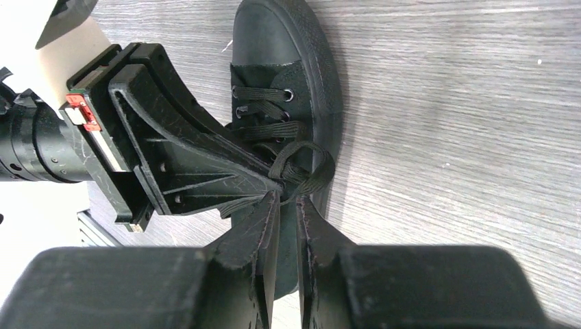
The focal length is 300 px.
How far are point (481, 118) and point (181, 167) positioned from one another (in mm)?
186

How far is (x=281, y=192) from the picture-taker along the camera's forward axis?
7.69 inches

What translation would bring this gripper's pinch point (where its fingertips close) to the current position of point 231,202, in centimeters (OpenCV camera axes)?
(-3.9, 0.9, 5.9)

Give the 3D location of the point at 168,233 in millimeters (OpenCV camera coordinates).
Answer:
(-185, 101, 440)

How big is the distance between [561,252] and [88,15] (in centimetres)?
28.4

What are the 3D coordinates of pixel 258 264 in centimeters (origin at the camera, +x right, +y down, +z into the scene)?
(-0.8, 2.3, 6.8)

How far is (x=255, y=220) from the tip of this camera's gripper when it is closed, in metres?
0.048

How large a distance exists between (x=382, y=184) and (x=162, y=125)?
15.4 centimetres

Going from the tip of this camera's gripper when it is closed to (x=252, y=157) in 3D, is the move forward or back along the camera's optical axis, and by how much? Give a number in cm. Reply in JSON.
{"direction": "forward", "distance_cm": 4.7}

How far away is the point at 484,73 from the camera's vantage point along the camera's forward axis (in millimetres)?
168

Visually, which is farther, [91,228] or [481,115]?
[91,228]

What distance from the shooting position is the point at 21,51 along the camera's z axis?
0.131 meters

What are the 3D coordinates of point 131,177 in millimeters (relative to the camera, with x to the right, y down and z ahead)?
(-97, 7, 178)

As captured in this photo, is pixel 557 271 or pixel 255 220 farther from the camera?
pixel 557 271

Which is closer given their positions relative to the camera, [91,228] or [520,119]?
[520,119]

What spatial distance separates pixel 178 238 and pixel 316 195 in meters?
0.279

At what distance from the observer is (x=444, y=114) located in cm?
18.5

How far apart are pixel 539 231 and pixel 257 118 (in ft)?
0.627

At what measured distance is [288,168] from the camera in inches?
7.30

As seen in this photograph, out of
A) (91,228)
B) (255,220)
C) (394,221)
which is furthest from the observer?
(91,228)

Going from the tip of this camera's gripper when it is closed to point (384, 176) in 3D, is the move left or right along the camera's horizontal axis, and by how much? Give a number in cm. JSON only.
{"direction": "right", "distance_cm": 7.1}

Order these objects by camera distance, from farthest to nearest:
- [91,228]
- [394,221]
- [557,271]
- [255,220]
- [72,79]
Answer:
[91,228] → [394,221] → [557,271] → [72,79] → [255,220]

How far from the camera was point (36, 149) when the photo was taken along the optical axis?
0.543ft

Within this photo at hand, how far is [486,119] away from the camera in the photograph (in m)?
0.172

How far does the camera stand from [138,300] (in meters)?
0.031

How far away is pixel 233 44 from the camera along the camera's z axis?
0.219m

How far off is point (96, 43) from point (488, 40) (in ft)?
0.707
